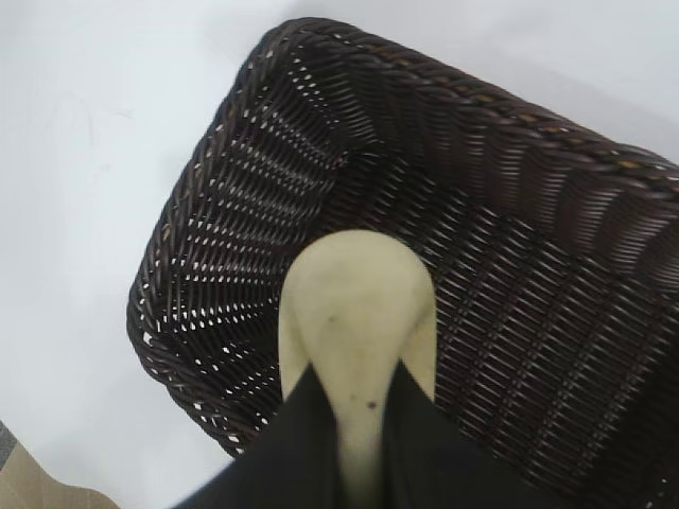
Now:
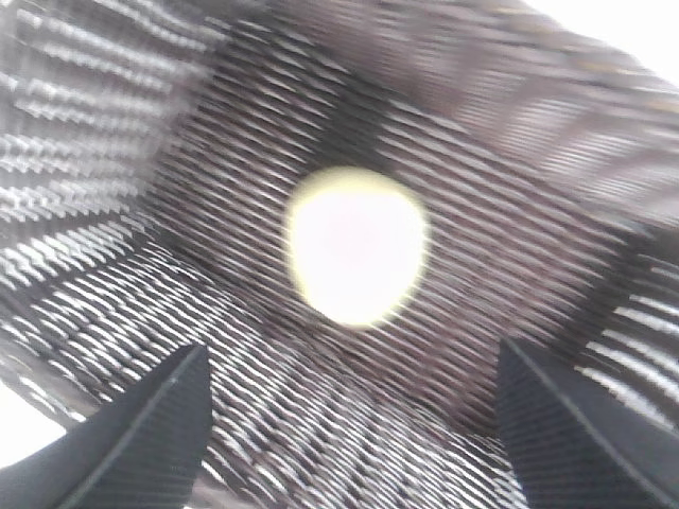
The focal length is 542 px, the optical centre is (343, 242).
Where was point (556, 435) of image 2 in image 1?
on the gripper
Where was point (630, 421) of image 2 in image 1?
on the gripper
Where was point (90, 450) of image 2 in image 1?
on the gripper
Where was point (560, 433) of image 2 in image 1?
on the gripper
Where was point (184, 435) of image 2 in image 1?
on the gripper
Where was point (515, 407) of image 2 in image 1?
on the gripper
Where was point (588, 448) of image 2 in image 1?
on the gripper
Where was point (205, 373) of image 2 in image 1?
on the gripper
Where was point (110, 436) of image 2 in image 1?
on the gripper
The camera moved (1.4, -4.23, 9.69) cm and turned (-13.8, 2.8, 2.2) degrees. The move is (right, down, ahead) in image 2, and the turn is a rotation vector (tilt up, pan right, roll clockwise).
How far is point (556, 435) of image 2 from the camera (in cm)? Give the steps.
In image 1: it moves with the camera, so can't triangulate
Estimated depth ≈ 9.3 cm
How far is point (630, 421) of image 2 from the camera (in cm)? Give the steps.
In image 1: it moves with the camera, so can't triangulate
Estimated depth ≈ 8.4 cm
